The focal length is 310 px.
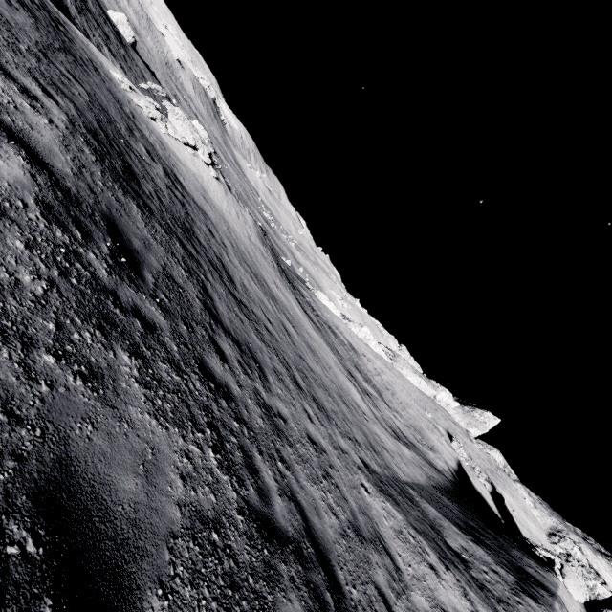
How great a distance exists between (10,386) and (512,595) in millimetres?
17242

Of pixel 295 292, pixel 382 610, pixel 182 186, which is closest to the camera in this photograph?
pixel 382 610

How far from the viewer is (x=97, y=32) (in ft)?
120

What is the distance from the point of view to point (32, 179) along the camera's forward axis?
3.59 meters

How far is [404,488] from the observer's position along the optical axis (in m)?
13.2

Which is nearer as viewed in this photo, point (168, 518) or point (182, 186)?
point (168, 518)

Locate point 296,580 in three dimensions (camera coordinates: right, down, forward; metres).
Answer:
(-0.11, 3.45, 3.84)

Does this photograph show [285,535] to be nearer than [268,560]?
No

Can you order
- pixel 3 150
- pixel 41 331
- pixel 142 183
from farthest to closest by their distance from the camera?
pixel 142 183 → pixel 3 150 → pixel 41 331

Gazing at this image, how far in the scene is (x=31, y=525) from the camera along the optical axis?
174 cm

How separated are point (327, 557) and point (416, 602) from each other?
4.39 meters

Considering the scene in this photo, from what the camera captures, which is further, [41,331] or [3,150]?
[3,150]

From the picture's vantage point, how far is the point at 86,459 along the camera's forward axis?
2.26 metres

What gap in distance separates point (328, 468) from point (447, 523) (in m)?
9.32

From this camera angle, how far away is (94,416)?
8.29 feet

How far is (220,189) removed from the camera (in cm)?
1927

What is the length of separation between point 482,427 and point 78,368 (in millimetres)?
55062

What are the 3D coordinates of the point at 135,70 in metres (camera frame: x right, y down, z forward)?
(-27.12, -37.46, 48.62)

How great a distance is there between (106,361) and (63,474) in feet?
3.82

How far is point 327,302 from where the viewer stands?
3819cm

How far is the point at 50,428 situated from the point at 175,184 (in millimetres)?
11475

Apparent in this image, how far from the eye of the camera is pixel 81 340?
9.41ft

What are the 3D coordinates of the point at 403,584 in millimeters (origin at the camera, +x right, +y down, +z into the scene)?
(2327, 6683, 7336)
